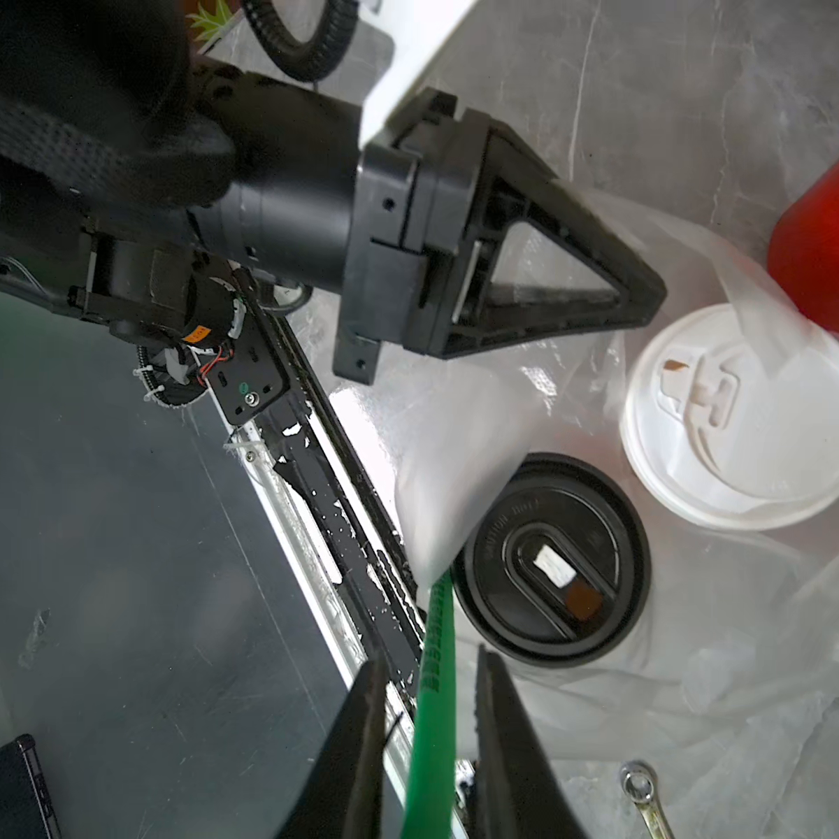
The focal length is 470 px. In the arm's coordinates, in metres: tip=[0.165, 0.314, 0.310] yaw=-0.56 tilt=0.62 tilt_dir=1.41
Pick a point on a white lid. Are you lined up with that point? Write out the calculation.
White lid: pixel (743, 418)
Where the gripper would land if lowered vertically: (419, 687)
Gap right in the picture ≈ 0.098 m
Gap up in the picture ≈ 0.060 m
Picture right, in the arm's axes = (cos(yaw), sin(yaw)) = (cos(-0.56), sin(-0.56)) = (0.847, -0.531)
Picture up, in the arm's axes = (-sin(yaw), cos(yaw)) = (0.531, 0.847)
Move = gap right · picture right + gap up · picture up = 0.098 · (0.847, -0.531) + 0.060 · (0.531, 0.847) = (0.115, -0.001) m
New position = tip + move = (0.165, 0.314) + (0.115, -0.001) = (0.280, 0.313) m
Distance to move = √(0.115² + (-0.001)²) = 0.115 m
Lined up (within 0.02 m)? 0.115 ≥ 0.02, so no
